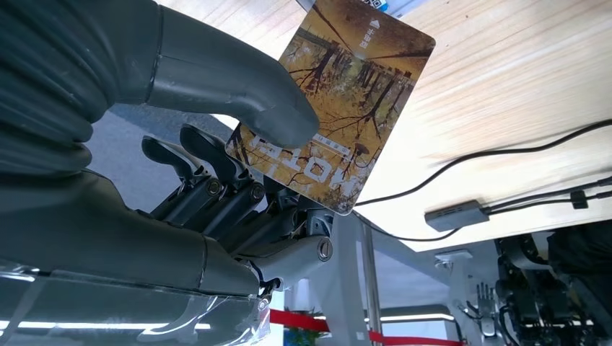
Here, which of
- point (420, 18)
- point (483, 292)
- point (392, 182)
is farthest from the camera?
point (483, 292)

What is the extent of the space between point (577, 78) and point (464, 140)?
0.296 feet

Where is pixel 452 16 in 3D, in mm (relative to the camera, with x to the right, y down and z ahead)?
(88, -96, 185)

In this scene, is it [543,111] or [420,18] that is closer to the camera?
[420,18]

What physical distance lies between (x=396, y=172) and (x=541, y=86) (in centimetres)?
14.6

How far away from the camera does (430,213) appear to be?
0.43m

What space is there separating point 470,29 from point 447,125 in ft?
0.31

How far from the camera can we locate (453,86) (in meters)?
0.23

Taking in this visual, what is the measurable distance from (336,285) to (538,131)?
1164mm

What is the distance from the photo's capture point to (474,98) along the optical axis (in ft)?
0.80

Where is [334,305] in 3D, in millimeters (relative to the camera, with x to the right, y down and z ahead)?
(124, 538, 1294)

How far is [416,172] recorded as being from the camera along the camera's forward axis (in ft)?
1.11

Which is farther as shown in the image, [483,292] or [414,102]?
[483,292]

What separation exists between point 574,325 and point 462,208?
6.404 feet

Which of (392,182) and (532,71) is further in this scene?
(392,182)

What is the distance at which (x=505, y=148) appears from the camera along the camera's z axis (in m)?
0.30

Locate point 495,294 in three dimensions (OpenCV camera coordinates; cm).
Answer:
(108.5, 66.9, 175.3)

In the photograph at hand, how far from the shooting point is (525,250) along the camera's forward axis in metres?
0.86

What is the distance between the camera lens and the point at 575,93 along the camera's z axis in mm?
241

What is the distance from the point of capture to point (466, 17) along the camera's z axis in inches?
7.29

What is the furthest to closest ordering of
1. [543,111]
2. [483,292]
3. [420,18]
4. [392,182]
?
[483,292] → [392,182] → [543,111] → [420,18]

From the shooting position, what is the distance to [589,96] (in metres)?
0.24

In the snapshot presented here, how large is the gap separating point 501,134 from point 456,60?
11.1 cm
